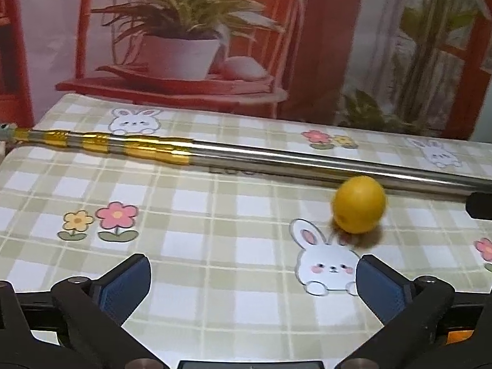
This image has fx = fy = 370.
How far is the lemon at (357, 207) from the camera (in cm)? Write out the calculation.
Real size ≈ 5.8 cm
Endpoints: (346, 232), (371, 178)
Size in pixels = √((371 - 346)² + (232 - 178)²) = 60 px
Distance = focal length · real size / size in pixels = 370 · 5.8 / 60 = 35.8 cm
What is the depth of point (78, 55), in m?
0.627
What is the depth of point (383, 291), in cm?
11.3
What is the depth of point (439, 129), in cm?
79.7
